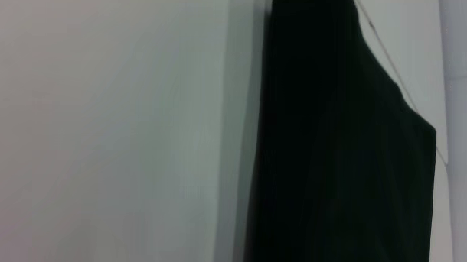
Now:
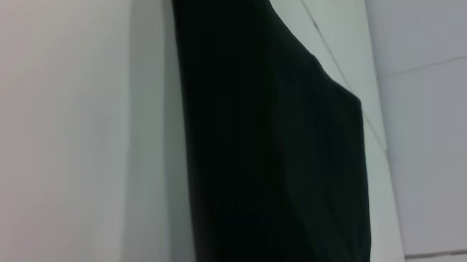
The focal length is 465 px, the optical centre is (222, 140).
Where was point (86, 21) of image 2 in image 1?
out of view
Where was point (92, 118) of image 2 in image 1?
out of view
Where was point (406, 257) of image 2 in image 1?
out of view
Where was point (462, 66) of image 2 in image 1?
out of view
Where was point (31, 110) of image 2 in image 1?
out of view
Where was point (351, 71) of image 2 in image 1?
[413, 75]
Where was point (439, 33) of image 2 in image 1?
out of view
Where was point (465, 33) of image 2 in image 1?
out of view
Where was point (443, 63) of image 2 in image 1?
out of view
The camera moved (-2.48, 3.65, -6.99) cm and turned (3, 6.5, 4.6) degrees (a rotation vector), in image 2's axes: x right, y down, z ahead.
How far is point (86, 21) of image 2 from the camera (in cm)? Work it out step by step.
Same point in image 1: out of view, so can't triangulate
Depth ≈ 17.5 cm
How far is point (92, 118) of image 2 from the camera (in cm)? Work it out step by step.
Same point in image 1: out of view, so can't triangulate
Depth ≈ 16.7 cm
